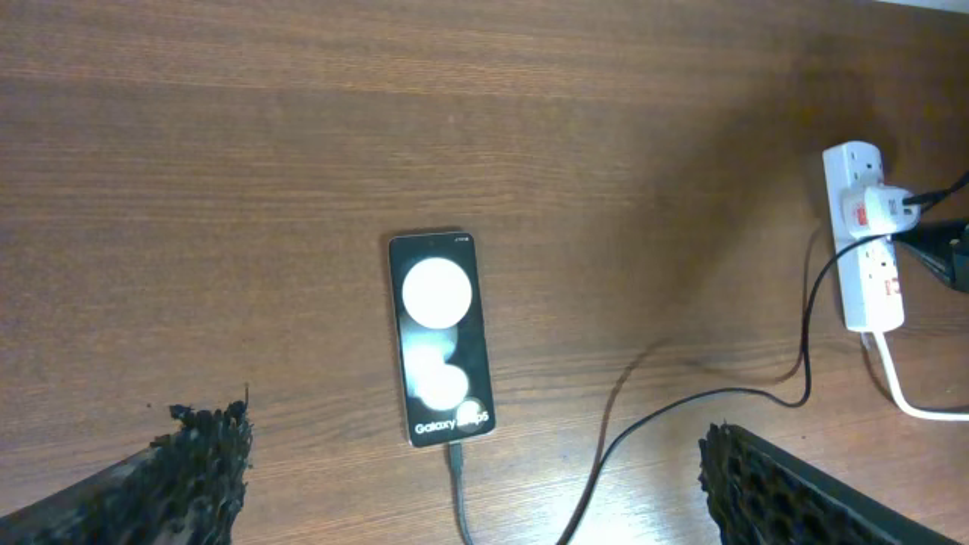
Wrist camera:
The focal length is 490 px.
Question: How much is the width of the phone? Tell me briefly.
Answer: I'd say 69 millimetres.

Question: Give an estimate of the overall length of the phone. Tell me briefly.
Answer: It's about 164 millimetres long.

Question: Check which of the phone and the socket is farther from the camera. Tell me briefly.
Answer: The socket is more distant.

